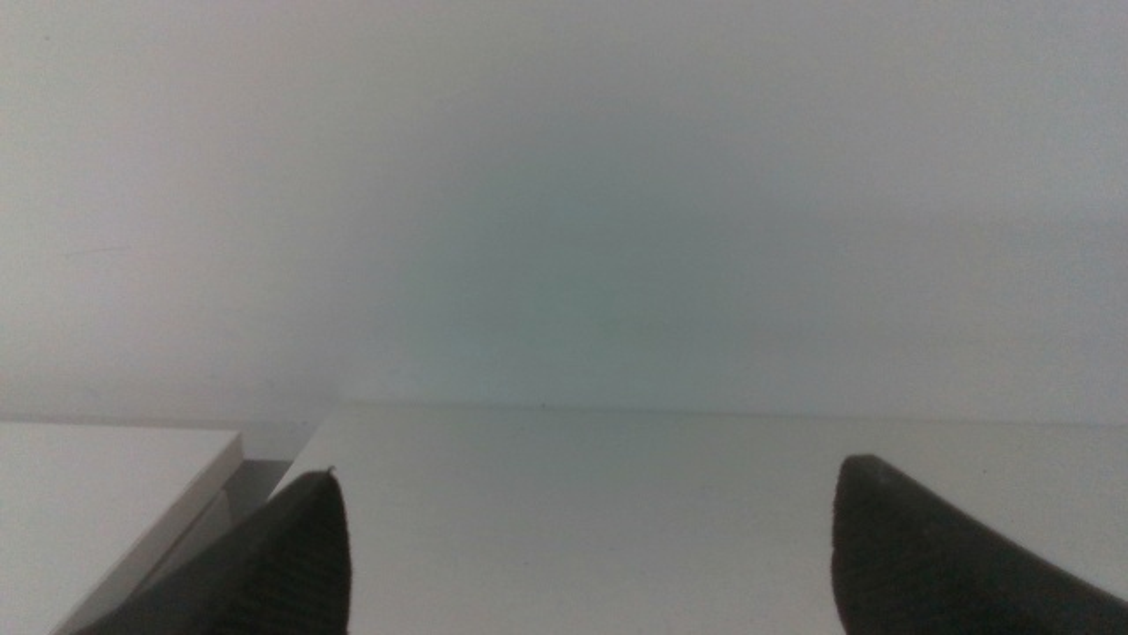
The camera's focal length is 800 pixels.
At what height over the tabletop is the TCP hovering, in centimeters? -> 21.6 cm
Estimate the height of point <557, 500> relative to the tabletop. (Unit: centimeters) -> 0.0 cm
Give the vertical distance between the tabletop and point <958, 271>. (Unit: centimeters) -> 13.0 cm
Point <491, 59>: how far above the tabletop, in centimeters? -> 27.8 cm
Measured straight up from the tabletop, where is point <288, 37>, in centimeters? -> 28.9 cm
